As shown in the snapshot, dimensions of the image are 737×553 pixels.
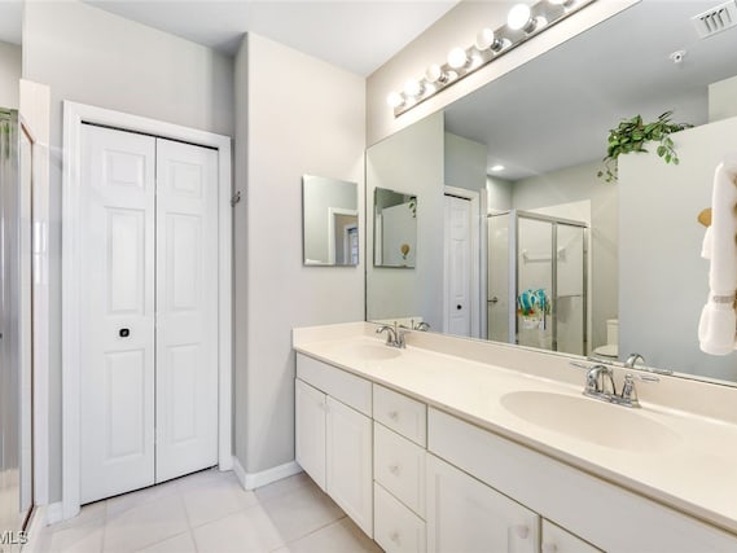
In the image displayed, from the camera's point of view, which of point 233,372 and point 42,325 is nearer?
point 42,325

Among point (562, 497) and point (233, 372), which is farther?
point (233, 372)

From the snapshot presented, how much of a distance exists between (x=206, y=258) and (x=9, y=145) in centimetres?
94

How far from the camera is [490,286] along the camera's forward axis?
1620 millimetres

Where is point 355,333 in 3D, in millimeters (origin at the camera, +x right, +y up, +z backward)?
(-94, -381, -2262)

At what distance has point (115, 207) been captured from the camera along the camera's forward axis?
5.70 feet

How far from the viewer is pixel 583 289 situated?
1.31m

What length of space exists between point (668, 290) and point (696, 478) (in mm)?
613

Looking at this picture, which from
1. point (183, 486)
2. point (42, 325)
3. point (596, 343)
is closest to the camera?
point (596, 343)

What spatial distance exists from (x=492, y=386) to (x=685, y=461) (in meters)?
0.56

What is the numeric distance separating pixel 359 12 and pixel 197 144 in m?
1.16

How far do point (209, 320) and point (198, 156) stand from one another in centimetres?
99

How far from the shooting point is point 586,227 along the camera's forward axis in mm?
1298

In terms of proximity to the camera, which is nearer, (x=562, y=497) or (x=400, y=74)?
(x=562, y=497)

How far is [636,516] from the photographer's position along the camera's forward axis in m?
0.71

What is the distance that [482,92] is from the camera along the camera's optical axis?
5.42ft

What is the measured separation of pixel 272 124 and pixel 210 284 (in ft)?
3.32

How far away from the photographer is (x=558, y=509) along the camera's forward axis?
0.82m

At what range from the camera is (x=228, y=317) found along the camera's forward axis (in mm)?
2054

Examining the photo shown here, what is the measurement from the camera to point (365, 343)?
209 cm

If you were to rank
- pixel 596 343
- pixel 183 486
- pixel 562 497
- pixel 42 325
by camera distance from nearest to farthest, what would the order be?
pixel 562 497 → pixel 596 343 → pixel 42 325 → pixel 183 486

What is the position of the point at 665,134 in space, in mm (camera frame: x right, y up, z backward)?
(932, 449, -1120)

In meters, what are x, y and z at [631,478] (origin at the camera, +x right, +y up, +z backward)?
(0.52, -0.40, -0.70)
